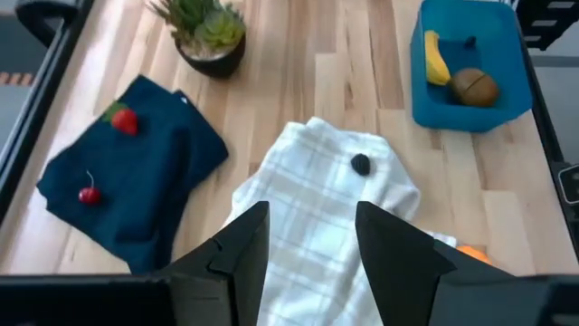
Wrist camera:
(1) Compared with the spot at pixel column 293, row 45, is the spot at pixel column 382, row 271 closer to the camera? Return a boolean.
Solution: true
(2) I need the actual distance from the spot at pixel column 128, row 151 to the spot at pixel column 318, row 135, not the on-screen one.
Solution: Estimated: 26.4 centimeters.
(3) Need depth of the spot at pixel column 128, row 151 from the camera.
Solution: Maybe 40.7 centimeters.
